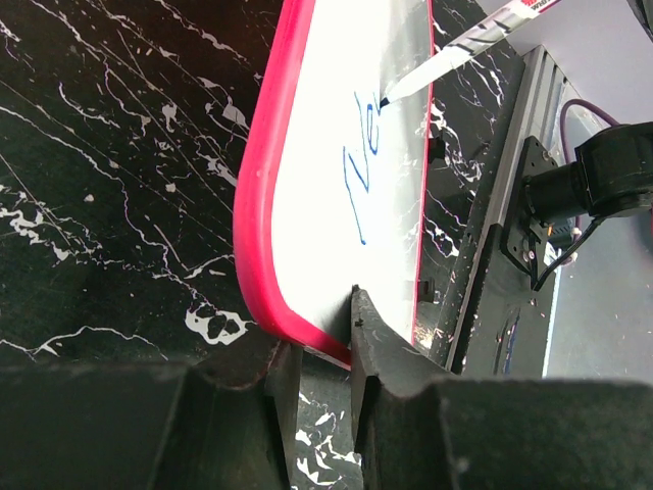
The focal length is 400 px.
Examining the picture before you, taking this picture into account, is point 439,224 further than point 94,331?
Yes

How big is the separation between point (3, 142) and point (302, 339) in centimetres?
23.0

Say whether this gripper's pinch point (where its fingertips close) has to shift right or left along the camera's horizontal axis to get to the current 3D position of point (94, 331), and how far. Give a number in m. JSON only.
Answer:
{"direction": "left", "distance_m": 0.131}

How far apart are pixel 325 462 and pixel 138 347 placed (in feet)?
0.50

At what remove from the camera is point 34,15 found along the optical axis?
24.3 cm

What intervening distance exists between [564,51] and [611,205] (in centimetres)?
37.3

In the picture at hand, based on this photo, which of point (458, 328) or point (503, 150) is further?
point (503, 150)

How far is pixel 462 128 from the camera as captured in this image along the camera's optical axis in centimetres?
46.8

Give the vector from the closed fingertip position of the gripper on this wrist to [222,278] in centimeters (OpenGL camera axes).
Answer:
(-7.0, -0.1, -12.2)

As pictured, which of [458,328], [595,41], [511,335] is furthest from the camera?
[595,41]

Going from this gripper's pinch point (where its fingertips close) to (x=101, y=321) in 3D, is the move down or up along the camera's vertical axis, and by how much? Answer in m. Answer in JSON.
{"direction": "down", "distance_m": 0.022}

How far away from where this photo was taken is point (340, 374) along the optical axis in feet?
1.00

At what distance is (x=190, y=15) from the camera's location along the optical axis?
30.2 cm

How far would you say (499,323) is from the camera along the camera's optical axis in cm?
42.0

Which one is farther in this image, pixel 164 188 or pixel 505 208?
pixel 505 208

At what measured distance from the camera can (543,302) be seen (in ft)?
1.54

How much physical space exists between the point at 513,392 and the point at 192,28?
34.4cm

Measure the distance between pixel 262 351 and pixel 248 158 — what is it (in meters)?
0.04

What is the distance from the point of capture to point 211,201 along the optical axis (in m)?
0.28

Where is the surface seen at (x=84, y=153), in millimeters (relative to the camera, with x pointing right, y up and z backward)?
(-149, 58, -241)

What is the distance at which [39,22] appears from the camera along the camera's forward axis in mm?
243

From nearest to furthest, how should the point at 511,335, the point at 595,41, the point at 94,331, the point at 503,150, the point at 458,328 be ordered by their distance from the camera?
1. the point at 94,331
2. the point at 458,328
3. the point at 511,335
4. the point at 503,150
5. the point at 595,41

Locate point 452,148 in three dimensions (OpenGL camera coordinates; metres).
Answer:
(0.140, 0.113, -0.448)

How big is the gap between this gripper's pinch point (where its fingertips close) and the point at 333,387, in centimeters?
17.2

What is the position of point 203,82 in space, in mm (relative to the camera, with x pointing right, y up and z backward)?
(-93, 125, -296)

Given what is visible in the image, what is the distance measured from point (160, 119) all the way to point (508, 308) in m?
0.38

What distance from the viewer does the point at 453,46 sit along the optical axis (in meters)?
0.16
